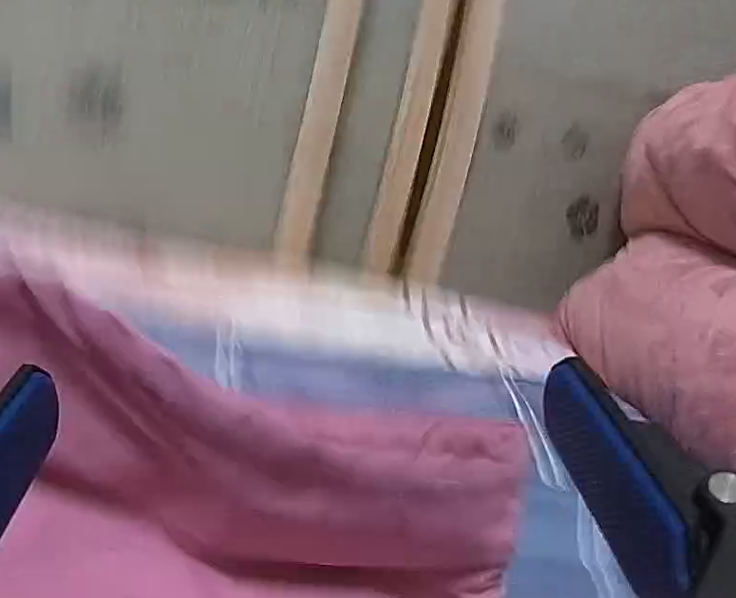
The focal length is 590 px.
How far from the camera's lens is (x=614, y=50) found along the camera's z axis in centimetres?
90.4

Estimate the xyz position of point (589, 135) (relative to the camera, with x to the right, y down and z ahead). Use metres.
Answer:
(0.397, -0.274, 0.955)

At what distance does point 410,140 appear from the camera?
902mm

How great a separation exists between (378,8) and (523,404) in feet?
1.983

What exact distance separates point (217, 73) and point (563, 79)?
56.9 cm

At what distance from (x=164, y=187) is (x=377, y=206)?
1.109 ft

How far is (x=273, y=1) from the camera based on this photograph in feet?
2.442

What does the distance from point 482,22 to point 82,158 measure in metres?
0.648

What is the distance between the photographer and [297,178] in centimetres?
85.5

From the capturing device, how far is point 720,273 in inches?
24.03

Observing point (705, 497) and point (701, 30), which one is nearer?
point (705, 497)

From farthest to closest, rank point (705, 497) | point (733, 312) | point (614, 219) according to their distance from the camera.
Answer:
1. point (614, 219)
2. point (733, 312)
3. point (705, 497)

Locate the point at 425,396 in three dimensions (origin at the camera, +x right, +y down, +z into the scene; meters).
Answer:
(0.058, 0.097, 0.573)

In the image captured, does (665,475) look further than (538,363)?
No

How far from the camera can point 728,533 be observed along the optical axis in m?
0.066

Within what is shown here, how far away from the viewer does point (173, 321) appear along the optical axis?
556mm

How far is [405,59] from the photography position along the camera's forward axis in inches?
33.54

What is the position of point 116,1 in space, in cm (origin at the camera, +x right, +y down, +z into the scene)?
(-35.0, -41.0, 68.7)

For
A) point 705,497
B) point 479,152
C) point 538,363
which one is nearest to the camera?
point 705,497

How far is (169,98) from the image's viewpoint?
76.5cm

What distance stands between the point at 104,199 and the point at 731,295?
84.7 cm

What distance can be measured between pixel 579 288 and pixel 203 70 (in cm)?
63.6

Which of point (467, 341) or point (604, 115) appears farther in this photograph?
point (604, 115)
